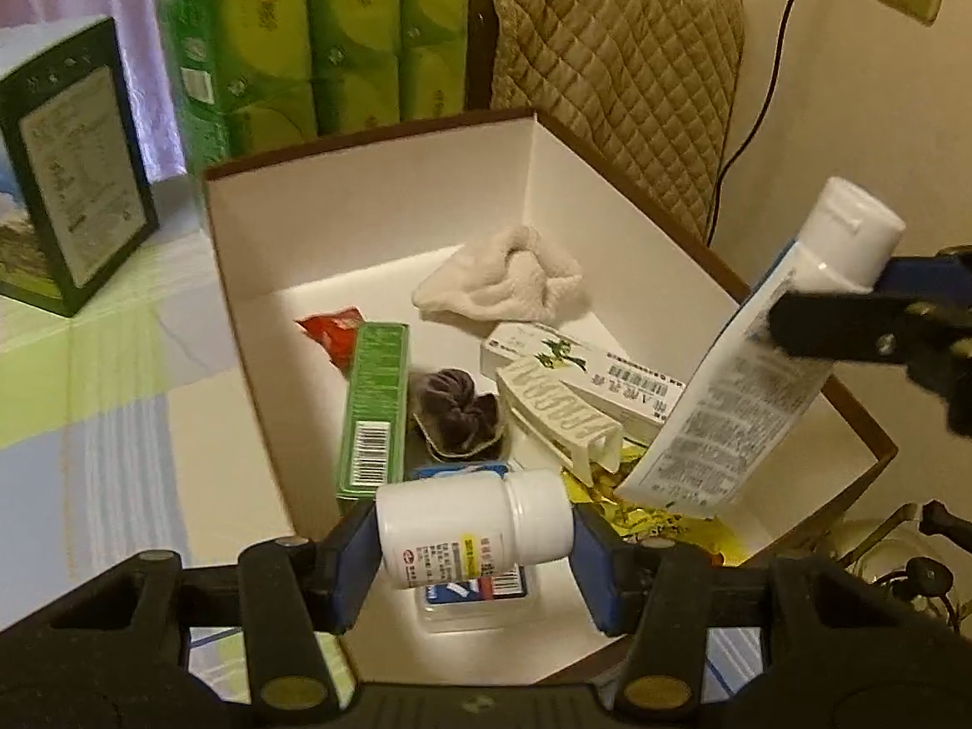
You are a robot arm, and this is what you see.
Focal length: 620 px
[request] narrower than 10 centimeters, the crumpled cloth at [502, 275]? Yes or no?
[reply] yes
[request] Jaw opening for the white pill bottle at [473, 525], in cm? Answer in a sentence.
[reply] The white pill bottle at [473, 525] is approximately 2.5 centimeters in width.
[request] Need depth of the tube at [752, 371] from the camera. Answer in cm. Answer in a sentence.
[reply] The z-distance from the camera to the tube at [752, 371] is 18.2 centimeters.
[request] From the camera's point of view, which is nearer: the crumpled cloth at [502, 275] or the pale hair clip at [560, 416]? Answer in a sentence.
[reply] Looking at the crumpled cloth at [502, 275] and the pale hair clip at [560, 416], the camera sits closer to the pale hair clip.
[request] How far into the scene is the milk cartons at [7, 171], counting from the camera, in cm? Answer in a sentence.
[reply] Along the camera's viewing axis, the milk cartons at [7, 171] is 31.5 centimeters out.
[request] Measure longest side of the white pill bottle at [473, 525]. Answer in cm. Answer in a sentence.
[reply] The longest visible dimension of the white pill bottle at [473, 525] is 4.6 centimeters.
